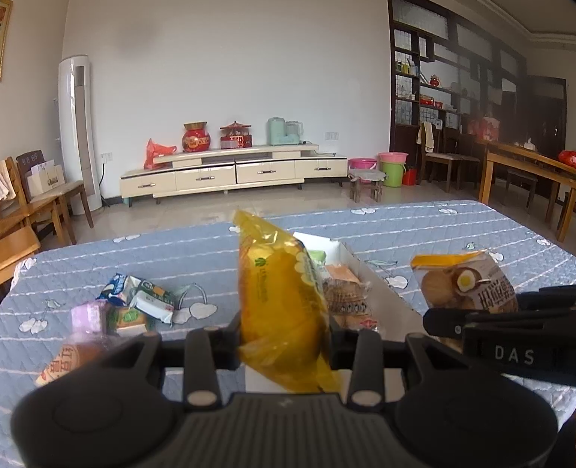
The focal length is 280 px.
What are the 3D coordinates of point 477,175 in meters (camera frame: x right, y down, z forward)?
(2.684, -0.871, 3.334)

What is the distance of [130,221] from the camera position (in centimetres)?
224.4

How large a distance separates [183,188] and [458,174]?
319.9 centimetres

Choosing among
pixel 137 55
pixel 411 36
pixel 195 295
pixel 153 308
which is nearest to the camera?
pixel 153 308

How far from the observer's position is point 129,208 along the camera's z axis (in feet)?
8.499

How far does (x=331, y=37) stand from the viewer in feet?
8.358

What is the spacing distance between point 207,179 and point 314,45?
183.5 centimetres

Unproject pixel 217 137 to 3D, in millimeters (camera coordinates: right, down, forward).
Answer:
(-717, -999, 2752)

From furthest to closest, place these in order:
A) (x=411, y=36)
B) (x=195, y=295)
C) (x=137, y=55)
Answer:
1. (x=411, y=36)
2. (x=137, y=55)
3. (x=195, y=295)

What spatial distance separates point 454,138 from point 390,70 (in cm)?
136.5

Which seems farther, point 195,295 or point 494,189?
point 494,189

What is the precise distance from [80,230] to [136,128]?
1.191m

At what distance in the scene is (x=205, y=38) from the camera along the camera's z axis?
2.309m

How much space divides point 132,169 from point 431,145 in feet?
11.272

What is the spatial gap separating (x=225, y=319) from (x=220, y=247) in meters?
0.216

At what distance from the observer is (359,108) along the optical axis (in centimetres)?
292.6

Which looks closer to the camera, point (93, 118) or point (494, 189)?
point (93, 118)

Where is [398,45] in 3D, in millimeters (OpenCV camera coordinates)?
(1364, -2357, 2755)

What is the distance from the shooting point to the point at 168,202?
2.707 meters

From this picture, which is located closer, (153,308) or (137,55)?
(153,308)

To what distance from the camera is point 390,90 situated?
2.913 m

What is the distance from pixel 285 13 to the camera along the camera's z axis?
2.345m

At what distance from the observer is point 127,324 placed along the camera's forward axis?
12.14 inches
